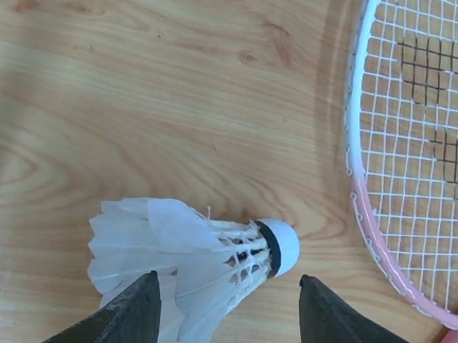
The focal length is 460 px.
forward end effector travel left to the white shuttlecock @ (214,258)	0.013 meters
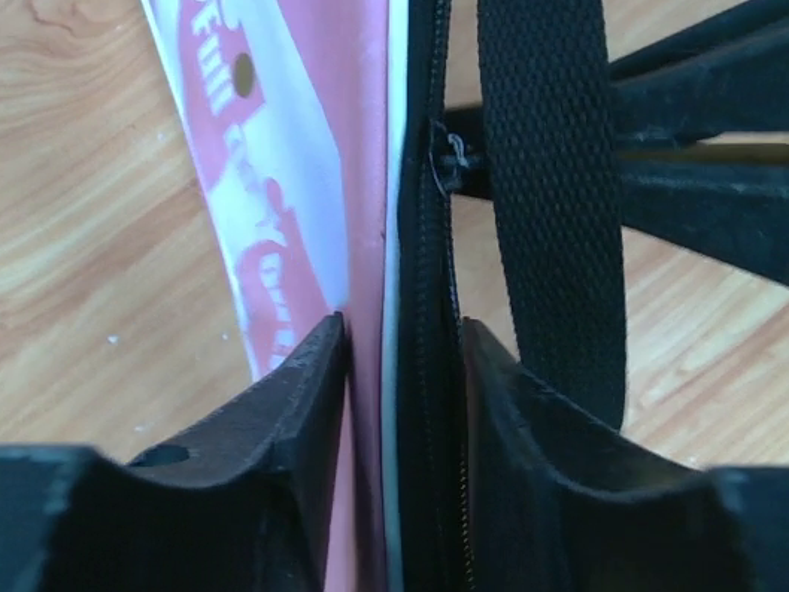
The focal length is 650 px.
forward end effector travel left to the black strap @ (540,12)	0.007 meters
